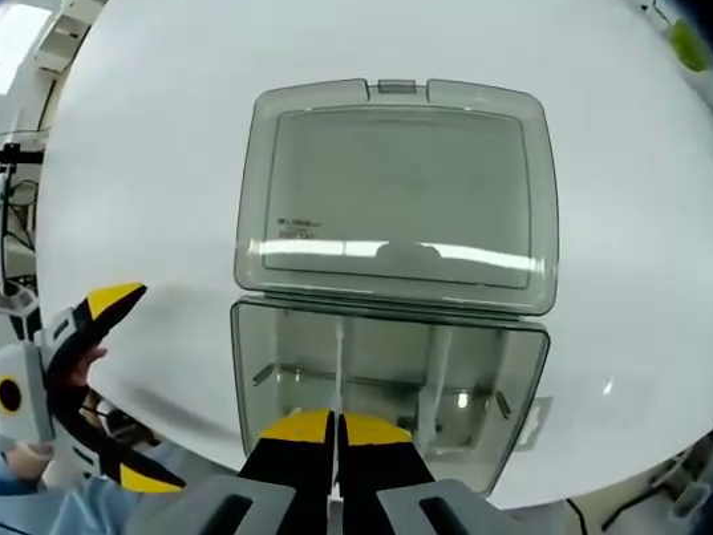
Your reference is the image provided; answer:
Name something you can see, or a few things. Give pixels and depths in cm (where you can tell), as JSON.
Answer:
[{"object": "thin clear divider", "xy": [337, 373]}, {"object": "box", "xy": [388, 373], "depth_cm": 16.8}]

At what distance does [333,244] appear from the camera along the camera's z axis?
14.0cm

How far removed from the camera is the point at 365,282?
13.5 cm

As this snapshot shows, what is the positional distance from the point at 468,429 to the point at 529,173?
0.164 metres

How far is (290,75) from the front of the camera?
0.166m

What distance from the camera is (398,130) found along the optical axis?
5.24 inches

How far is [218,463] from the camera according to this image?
0.218 m

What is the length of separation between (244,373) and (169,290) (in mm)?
120

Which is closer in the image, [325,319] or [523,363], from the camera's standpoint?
[523,363]

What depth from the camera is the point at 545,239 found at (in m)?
0.116

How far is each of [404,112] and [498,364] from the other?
0.157 m

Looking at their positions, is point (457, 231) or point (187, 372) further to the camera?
point (187, 372)

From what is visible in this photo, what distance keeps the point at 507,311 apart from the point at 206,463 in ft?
1.036

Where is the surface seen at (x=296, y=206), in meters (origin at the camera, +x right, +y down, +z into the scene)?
(-0.031, -0.033, 0.144)

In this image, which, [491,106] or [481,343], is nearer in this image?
[491,106]

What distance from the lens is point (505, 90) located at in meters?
0.113

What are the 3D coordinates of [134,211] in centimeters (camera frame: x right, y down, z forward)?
(-20.9, -5.8, 20.4)

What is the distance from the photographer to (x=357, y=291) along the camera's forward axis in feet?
0.442
